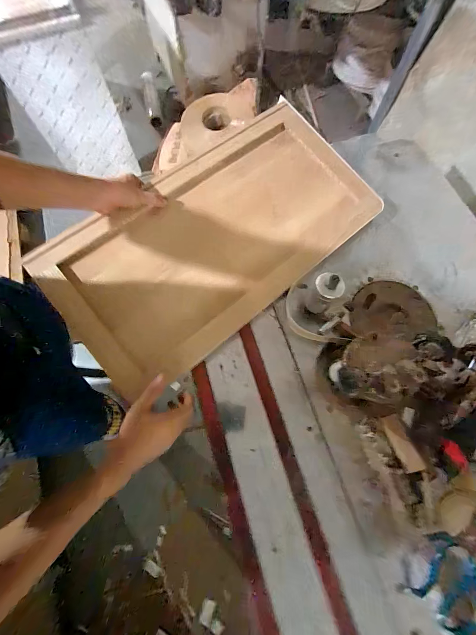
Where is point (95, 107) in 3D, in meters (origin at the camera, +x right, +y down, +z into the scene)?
(-0.717, -1.056, 1.325)

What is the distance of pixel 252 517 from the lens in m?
0.470

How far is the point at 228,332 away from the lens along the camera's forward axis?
0.565 m

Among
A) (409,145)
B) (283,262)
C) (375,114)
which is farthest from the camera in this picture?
(375,114)

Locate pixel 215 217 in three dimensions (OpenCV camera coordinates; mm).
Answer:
(-53, -237, 627)

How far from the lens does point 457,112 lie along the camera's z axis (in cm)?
101.6

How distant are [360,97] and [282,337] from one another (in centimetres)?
219.0

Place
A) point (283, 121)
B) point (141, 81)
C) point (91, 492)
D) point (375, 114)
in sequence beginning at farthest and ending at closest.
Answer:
point (141, 81) → point (375, 114) → point (283, 121) → point (91, 492)

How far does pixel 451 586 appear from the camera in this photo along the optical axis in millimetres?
397

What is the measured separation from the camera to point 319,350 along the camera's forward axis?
0.566 meters

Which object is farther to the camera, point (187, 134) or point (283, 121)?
point (187, 134)

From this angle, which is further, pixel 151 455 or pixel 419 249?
pixel 419 249

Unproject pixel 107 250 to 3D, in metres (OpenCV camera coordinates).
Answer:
(-0.282, -0.143, 0.567)

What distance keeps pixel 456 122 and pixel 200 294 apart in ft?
4.181

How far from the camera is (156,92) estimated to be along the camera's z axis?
6.501ft

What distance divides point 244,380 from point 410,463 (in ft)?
1.101

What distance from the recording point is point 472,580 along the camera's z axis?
391 millimetres

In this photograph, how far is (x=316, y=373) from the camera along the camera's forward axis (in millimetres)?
557

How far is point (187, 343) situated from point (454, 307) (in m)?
0.613

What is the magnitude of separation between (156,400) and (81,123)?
5.234ft

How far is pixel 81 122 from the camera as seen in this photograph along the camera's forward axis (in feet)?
4.483

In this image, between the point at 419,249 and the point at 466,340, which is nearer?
the point at 466,340

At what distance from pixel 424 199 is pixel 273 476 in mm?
791
